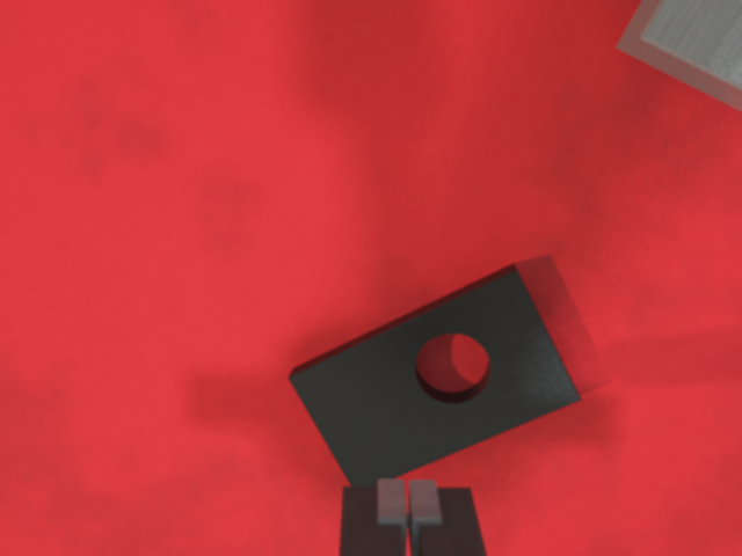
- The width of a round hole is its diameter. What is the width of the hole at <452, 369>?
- Approximately 23 millimetres.
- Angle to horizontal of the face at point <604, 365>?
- Approximately 0 degrees.
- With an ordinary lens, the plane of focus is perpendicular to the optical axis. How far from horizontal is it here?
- Approximately 15 degrees.
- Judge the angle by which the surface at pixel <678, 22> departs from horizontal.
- Approximately 0 degrees.
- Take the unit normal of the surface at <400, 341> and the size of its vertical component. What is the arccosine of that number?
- Approximately 0 degrees.
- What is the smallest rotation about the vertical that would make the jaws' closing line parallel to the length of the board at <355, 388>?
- Approximately 29 degrees.
